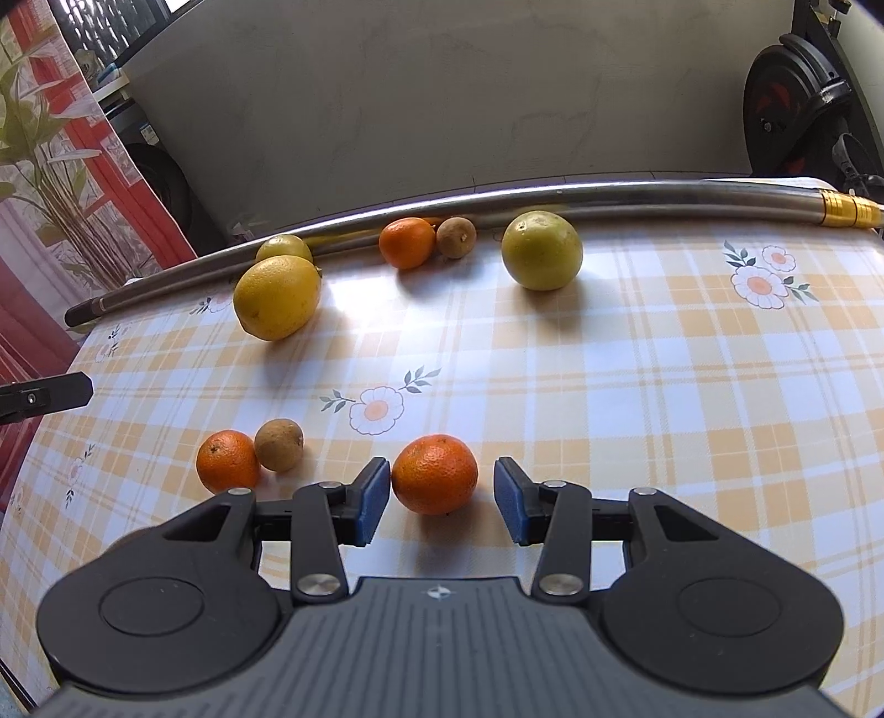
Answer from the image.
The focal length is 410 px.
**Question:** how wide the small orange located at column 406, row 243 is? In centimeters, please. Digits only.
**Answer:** 3.8

